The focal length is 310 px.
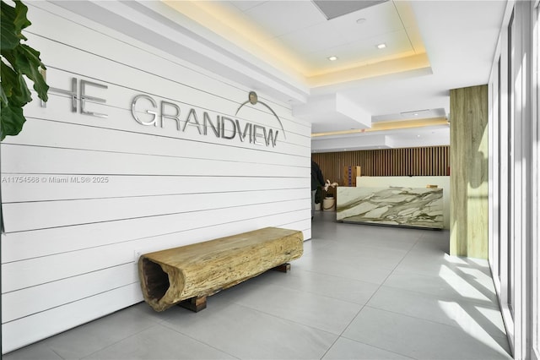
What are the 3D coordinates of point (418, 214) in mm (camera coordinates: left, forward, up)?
(-3566, 7527, -823)

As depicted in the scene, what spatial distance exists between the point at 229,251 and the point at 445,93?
14.6ft

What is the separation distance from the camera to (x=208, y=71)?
4023 mm

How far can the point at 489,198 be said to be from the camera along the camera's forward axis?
4.49m

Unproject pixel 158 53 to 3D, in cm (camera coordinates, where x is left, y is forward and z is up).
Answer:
(121, 338, 136)

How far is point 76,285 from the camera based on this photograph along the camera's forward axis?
265 centimetres

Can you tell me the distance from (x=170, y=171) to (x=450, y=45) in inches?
133

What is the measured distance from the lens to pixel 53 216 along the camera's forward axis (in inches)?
99.3

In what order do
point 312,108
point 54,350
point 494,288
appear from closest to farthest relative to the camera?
1. point 54,350
2. point 494,288
3. point 312,108

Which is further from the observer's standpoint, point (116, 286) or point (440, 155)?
point (440, 155)

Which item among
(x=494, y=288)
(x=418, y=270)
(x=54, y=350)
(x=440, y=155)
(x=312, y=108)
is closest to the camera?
(x=54, y=350)

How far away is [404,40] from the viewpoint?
163 inches

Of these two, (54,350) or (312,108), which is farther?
(312,108)

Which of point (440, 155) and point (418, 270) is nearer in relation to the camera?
point (418, 270)

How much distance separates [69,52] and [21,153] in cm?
93

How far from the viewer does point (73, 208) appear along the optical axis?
2.64 metres

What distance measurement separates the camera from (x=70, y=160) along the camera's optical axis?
2623mm

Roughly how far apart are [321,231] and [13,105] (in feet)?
21.6

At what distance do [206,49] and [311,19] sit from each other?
4.14 feet

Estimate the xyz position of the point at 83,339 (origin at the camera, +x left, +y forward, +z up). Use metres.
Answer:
(1.46, 2.45, -1.25)

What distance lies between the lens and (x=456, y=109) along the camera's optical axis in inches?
194

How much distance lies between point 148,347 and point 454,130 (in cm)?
502

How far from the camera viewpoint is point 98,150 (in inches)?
111
